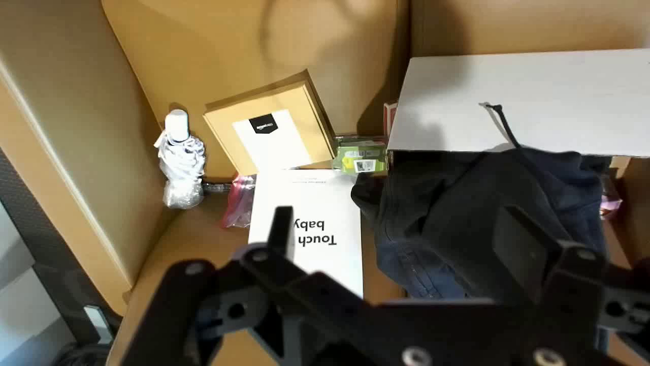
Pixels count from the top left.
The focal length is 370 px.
Which is farther from the spot the photo was taken from, point 318,20 or point 405,169? Point 318,20.
How much extra distance from the camera does point 306,237 have compared with point 386,319? Roughly is fine. Roughly 67 centimetres.
Give the depth of point 430,53 relative to the camera. Roughly is fine. Roughly 64 centimetres.
